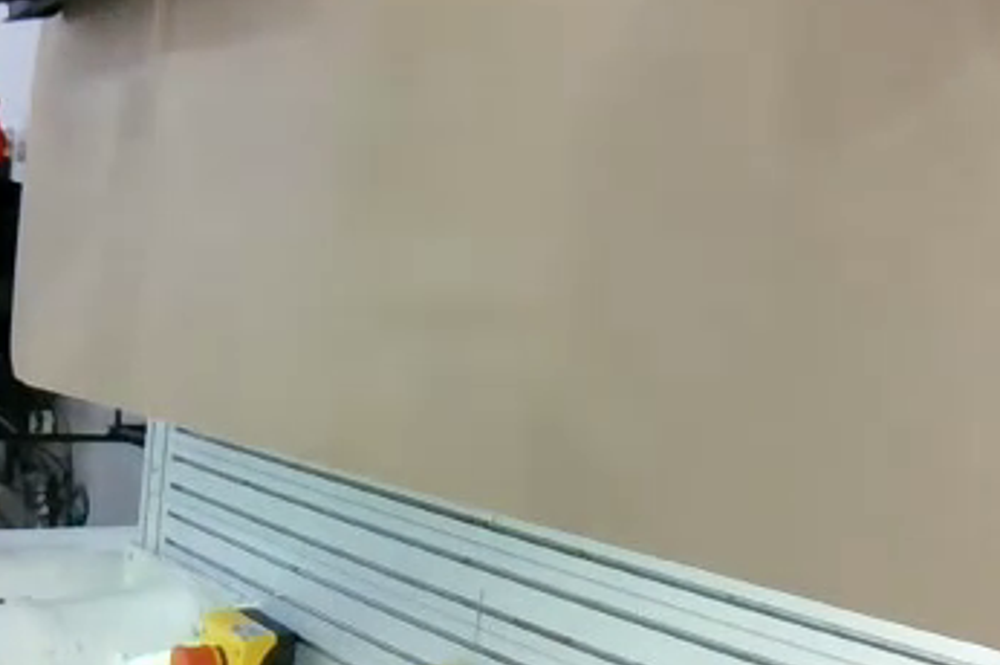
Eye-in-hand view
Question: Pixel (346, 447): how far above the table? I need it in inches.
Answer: Its height is 0.0 inches.

